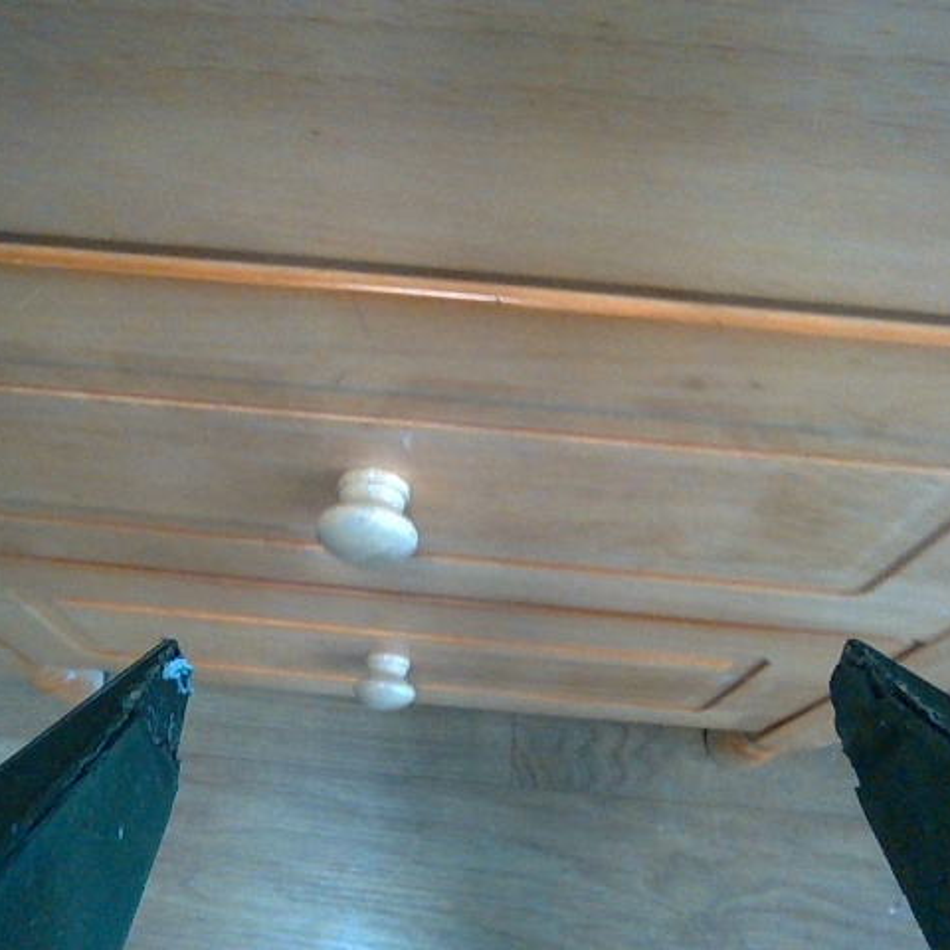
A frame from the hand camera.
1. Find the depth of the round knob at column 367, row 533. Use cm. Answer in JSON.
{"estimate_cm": 18.7}
